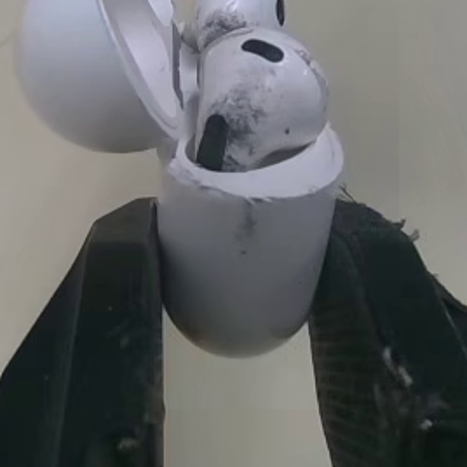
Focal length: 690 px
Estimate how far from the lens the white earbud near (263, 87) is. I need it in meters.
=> About 0.068 m.
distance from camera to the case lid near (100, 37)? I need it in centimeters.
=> Looks like 6.8 cm.
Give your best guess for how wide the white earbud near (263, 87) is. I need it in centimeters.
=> I'd estimate 1.3 cm.
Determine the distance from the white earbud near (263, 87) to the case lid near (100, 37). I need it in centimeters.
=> roughly 1.7 cm
